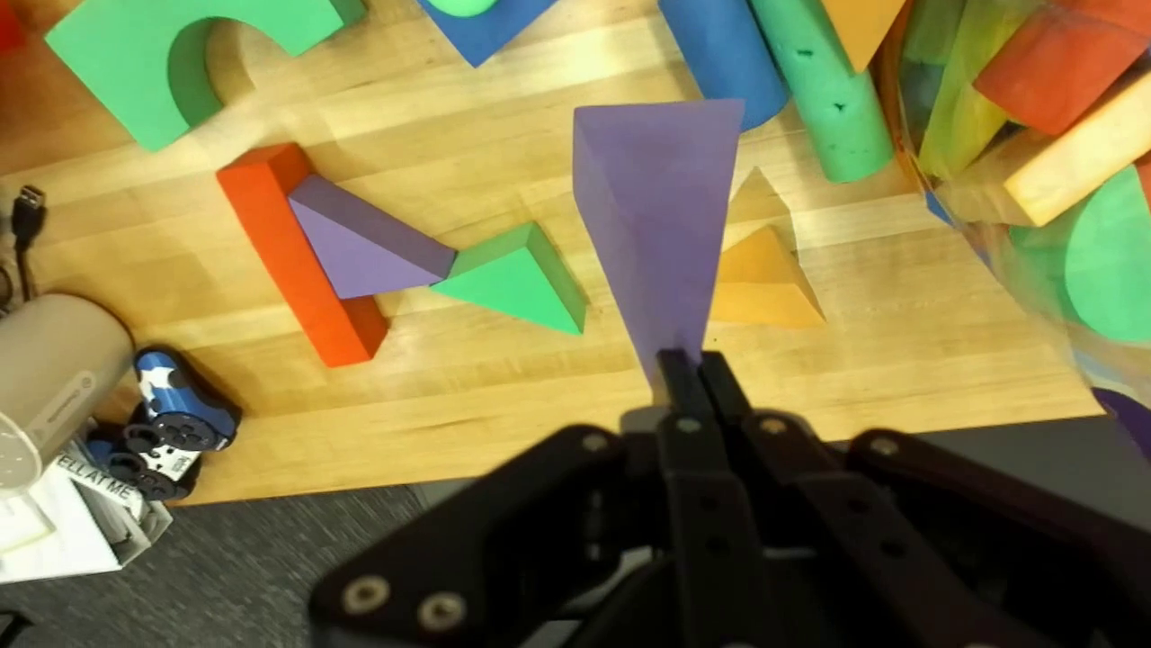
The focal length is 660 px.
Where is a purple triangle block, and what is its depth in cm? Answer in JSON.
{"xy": [369, 242], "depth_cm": 40.0}
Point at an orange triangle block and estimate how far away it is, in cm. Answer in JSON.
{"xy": [769, 279], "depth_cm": 36.6}
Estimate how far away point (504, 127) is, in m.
0.390
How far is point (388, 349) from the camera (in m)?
0.495
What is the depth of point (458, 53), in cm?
36.9
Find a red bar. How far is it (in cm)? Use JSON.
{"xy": [297, 252], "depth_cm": 40.9}
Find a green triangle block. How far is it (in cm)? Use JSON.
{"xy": [513, 281], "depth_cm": 40.7}
